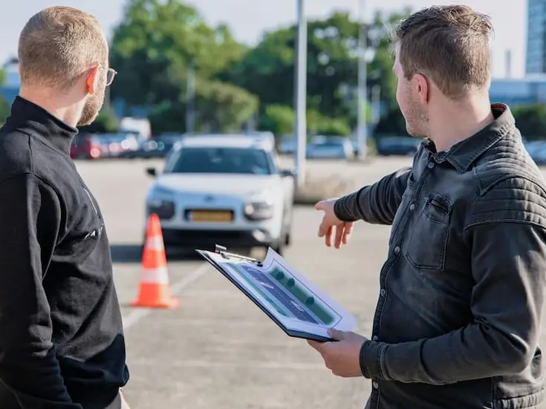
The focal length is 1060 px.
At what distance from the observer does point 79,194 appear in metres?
2.71

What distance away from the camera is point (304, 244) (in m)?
16.0

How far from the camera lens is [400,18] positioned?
269cm

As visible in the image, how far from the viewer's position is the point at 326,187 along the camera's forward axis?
2546 centimetres

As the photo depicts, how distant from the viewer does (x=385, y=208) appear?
330cm

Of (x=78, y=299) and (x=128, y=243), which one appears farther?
(x=128, y=243)

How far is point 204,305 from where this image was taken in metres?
10.1

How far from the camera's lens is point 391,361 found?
2.57 m

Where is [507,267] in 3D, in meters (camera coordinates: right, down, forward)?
(0.52, 0.14, 2.38)

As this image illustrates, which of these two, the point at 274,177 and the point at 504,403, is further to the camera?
the point at 274,177

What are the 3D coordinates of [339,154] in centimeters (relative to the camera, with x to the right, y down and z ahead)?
(422, -314, 6713)

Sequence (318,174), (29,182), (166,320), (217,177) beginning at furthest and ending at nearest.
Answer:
(318,174) > (217,177) > (166,320) > (29,182)

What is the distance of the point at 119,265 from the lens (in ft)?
42.4

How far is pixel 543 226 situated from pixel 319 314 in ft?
2.08

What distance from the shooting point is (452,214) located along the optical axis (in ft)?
8.26

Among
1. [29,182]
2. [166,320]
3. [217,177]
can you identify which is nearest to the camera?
[29,182]

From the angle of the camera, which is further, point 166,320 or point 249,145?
point 249,145

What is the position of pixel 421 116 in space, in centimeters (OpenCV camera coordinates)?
(38, -22, 269)

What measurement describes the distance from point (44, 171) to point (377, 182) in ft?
3.78

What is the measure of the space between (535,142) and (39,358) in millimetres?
80179

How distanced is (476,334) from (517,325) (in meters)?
0.09

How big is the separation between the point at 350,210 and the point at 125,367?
0.90 m

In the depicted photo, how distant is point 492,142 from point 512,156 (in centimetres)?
7
